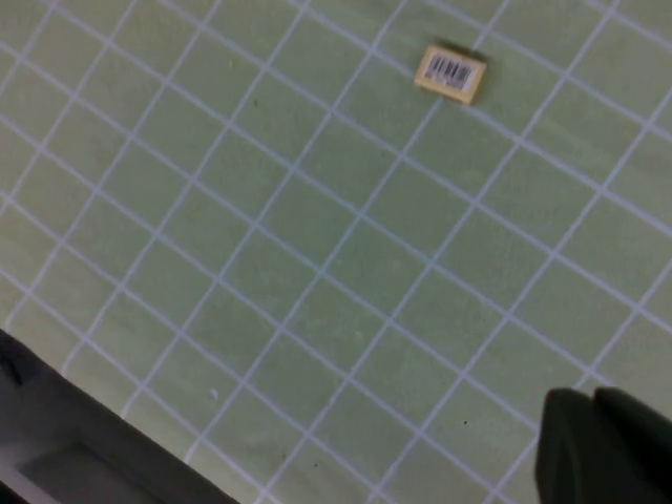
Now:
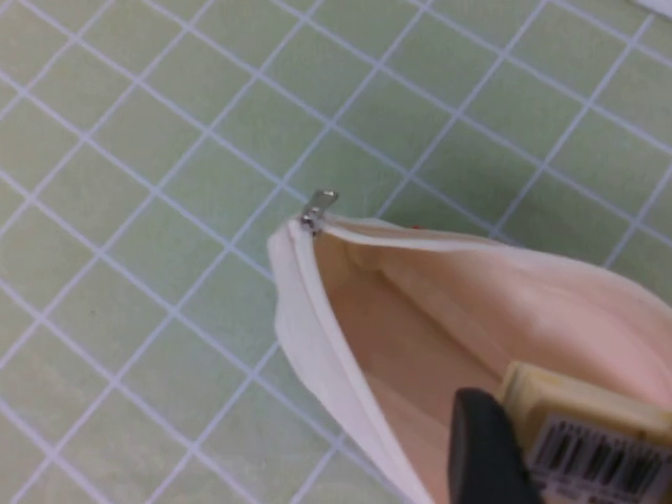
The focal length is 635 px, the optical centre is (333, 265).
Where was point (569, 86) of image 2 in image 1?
out of view
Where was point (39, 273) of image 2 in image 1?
out of view
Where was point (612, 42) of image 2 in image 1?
out of view
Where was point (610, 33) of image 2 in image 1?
out of view
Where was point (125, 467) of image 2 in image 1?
out of view
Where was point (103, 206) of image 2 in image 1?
out of view
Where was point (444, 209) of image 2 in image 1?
out of view
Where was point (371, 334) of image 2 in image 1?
out of view
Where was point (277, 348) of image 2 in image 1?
out of view
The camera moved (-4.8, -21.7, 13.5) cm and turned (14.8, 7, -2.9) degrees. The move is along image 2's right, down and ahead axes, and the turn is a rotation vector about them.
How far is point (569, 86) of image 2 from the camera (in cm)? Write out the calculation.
Match in image 1: out of view, so can't triangulate
Estimated depth ~ 32.8 cm
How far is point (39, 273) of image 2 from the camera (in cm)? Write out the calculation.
Match in image 1: out of view, so can't triangulate
Estimated depth ~ 32.1 cm
